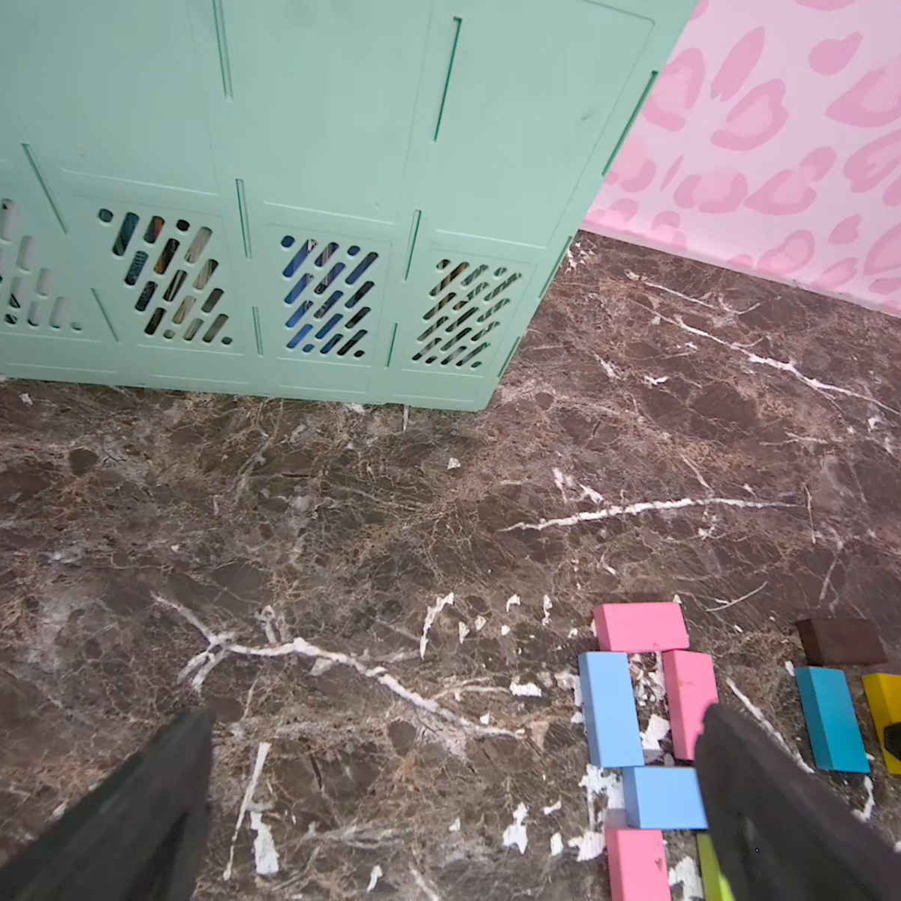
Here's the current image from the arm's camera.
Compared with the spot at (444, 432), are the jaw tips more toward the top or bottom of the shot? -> The jaw tips are closer to the bottom edge than the spot at (444, 432).
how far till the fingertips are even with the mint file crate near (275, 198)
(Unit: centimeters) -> Looks like 19cm.
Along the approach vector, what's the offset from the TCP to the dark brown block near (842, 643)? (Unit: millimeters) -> 215mm more.
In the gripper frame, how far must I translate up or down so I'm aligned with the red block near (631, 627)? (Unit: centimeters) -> Go 16cm down.
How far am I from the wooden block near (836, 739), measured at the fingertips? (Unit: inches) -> My estimate: 15in.
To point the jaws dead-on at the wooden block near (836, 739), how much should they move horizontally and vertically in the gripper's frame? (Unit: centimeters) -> It's 26cm to the right and 23cm down.
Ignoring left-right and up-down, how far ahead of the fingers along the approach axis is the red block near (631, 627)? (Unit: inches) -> Roughly 7in ahead of the tips.
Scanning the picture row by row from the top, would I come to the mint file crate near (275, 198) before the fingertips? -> Yes.
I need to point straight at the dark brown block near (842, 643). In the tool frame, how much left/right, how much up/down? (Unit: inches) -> Go 11in to the right and 8in down.
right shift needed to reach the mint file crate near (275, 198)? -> no
